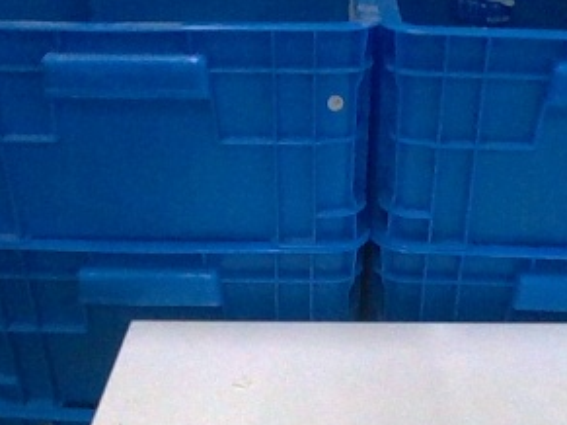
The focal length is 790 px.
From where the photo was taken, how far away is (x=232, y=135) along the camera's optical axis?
53.2cm

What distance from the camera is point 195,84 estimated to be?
50.2 cm

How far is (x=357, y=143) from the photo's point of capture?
54.6 centimetres

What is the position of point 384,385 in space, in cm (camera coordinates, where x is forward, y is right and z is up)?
(50.8, 6.6, -11.4)

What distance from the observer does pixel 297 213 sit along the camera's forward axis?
0.558m

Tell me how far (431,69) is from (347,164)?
0.278 ft

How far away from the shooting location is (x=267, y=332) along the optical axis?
56.4cm

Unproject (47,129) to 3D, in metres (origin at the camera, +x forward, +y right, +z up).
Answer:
(0.534, -0.155, 0.054)

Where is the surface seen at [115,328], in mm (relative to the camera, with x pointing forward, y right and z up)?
(603, -127, -89)

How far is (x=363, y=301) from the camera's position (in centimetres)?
62.0

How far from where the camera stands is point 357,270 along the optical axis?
584mm

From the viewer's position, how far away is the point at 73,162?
545mm

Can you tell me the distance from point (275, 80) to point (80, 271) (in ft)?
0.655

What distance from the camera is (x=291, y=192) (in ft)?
1.808

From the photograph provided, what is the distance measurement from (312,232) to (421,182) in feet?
0.278

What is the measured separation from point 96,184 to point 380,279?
0.220 m

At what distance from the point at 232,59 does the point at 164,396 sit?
21.9 cm

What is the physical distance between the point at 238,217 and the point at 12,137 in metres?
0.159
